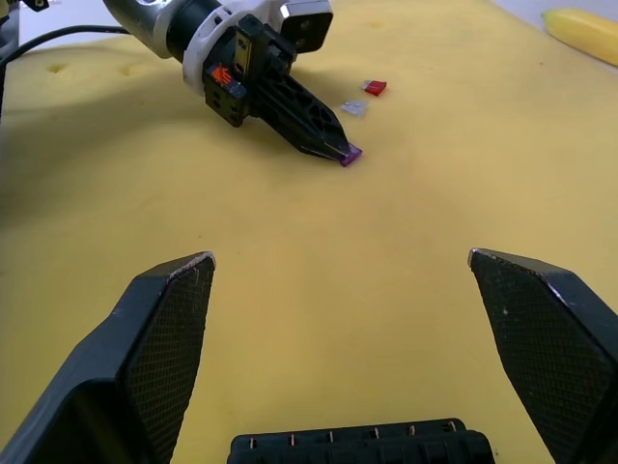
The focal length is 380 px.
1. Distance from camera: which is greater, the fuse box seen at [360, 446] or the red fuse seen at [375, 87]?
The red fuse.
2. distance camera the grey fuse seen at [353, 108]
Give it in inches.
11.7 in.
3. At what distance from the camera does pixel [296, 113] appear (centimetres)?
25.1 cm.
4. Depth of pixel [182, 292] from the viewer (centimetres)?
7.9 cm.
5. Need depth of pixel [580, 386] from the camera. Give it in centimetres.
6.3 cm.
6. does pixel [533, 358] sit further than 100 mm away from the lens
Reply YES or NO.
NO.
